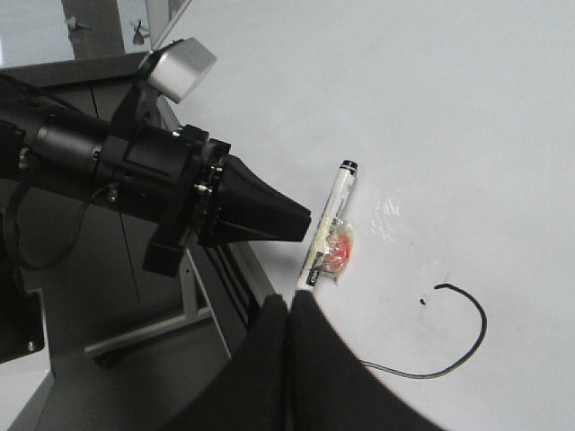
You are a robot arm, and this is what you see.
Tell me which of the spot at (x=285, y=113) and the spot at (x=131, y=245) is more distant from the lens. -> The spot at (x=131, y=245)
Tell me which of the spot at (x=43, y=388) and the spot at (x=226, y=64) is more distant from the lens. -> The spot at (x=226, y=64)
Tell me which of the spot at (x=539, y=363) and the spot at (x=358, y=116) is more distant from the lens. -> The spot at (x=358, y=116)
